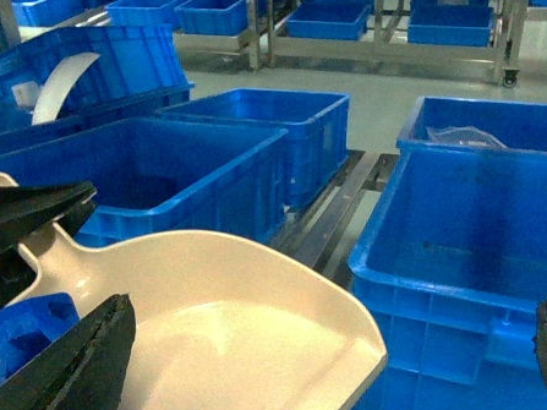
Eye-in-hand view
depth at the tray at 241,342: 12.6 in
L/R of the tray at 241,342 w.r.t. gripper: left
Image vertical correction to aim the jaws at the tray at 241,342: down
